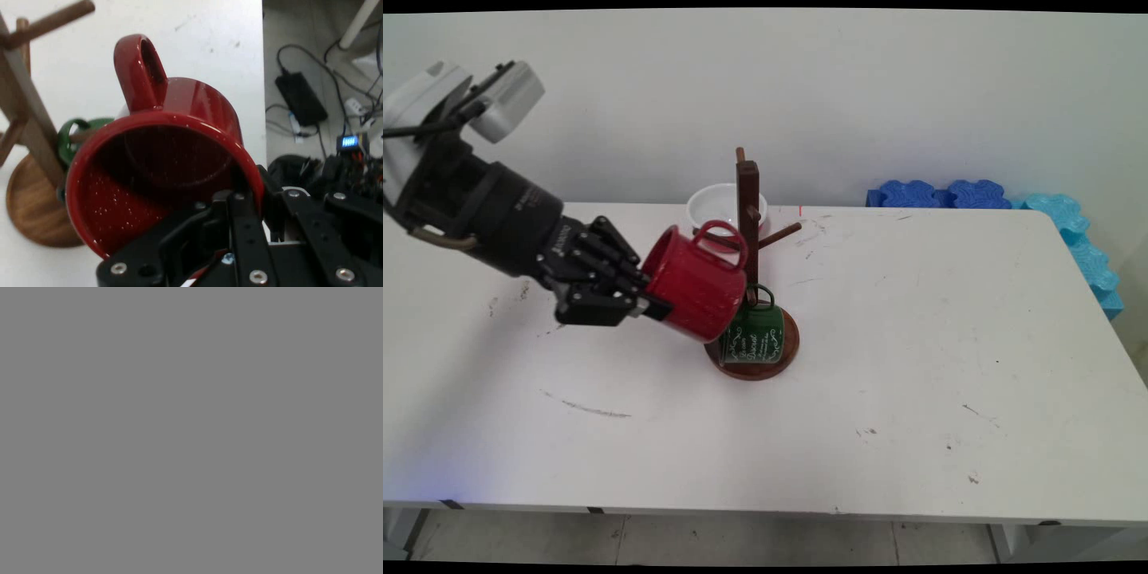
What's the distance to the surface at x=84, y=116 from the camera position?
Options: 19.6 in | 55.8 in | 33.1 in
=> 19.6 in
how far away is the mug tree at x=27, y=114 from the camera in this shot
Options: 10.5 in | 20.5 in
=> 10.5 in
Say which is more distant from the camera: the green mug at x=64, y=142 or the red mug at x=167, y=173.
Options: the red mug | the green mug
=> the green mug
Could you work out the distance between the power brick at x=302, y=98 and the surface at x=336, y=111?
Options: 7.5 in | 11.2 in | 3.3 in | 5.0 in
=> 5.0 in
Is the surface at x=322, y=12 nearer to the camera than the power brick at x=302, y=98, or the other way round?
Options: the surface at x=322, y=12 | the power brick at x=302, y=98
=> the power brick at x=302, y=98
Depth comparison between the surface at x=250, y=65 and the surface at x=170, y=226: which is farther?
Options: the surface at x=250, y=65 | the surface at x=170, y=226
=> the surface at x=250, y=65
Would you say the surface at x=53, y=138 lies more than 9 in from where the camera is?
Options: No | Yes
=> Yes
